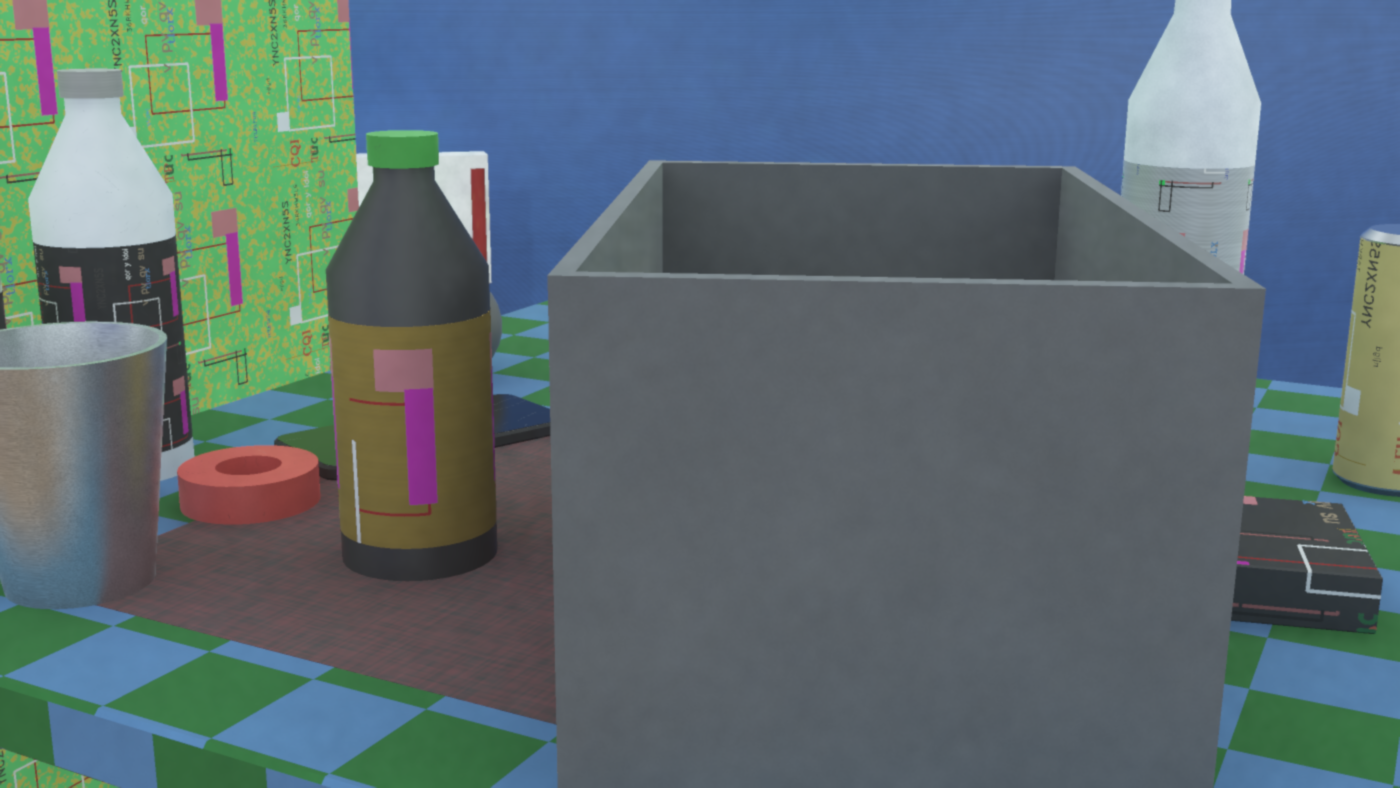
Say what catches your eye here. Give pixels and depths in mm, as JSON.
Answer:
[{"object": "bottle", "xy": [411, 375], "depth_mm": 630}]

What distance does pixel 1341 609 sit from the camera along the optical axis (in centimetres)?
60.7

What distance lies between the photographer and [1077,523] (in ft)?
1.434

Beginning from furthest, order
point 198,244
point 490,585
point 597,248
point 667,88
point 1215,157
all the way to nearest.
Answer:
point 667,88 → point 198,244 → point 1215,157 → point 490,585 → point 597,248

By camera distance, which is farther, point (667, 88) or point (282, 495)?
point (667, 88)

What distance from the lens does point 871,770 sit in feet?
1.515

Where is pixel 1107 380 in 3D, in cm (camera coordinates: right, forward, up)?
(11.5, 42.6, 0.4)

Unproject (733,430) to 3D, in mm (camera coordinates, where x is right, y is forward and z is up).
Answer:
(10, 437, -11)

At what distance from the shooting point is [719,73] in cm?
333.8

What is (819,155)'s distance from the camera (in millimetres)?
3441

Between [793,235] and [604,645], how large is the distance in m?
0.308

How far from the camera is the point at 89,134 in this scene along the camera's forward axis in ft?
2.442

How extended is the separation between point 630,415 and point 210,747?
0.200m

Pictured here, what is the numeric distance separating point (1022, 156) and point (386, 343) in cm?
311.4

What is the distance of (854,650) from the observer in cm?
45.2

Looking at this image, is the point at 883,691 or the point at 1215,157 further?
the point at 1215,157

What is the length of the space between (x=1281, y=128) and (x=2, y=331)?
3.569 m

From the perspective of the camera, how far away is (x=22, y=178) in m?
1.025
